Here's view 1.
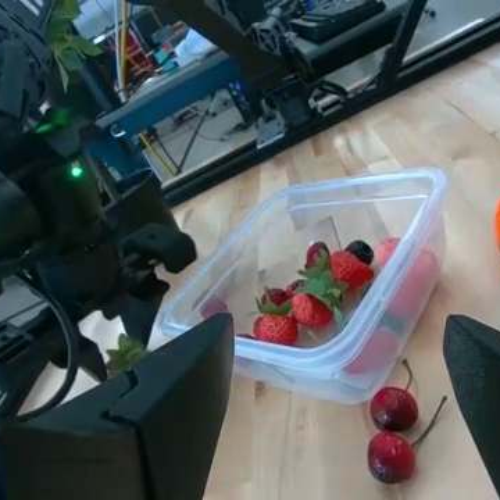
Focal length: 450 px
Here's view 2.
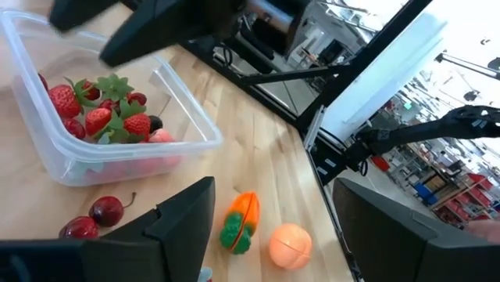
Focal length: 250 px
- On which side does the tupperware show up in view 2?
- left
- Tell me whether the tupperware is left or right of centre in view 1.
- right
